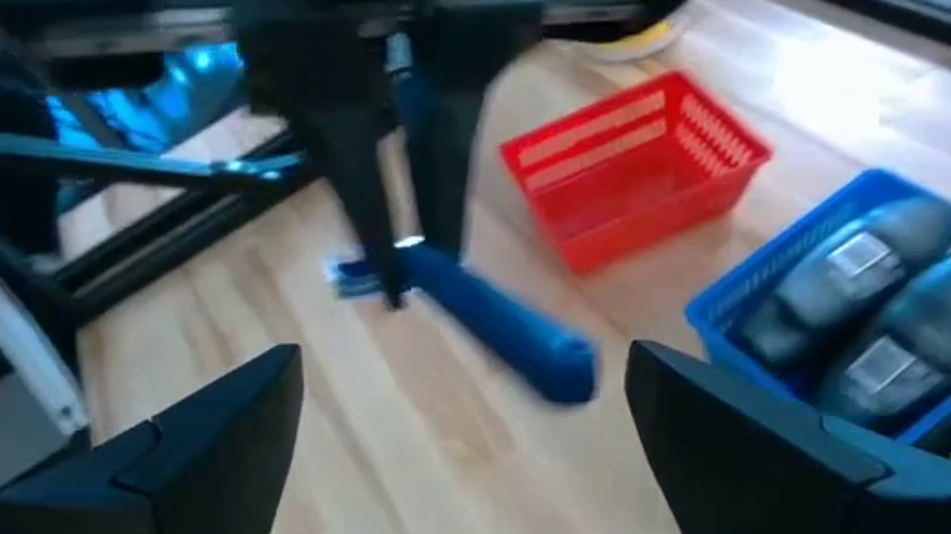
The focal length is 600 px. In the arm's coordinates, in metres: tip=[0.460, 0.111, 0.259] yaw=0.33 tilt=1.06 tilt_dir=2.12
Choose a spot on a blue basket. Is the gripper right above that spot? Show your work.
Blue basket: at (753, 344)
Going straight down, the gripper lands: below the image
Gap right in the image ≈ 0.096 m
Gap up in the image ≈ 0.118 m
Image right, in the arm's axes = (cos(yaw), sin(yaw)) = (cos(0.33), sin(0.33)) = (0.946, 0.324)
Image up, in the arm's axes = (-sin(yaw), cos(yaw)) = (-0.324, 0.946)
Move = gap right · image right + gap up · image up = 0.096 · (0.946, 0.324) + 0.118 · (-0.324, 0.946) = (0.053, 0.143) m
Goal = tip + move = (0.460, 0.111) + (0.053, 0.143) = (0.513, 0.254) m
Distance to move = √(0.053² + 0.143²) = 0.153 m
Lined up (within 0.02 m)? 0.153 ≥ 0.02, so no
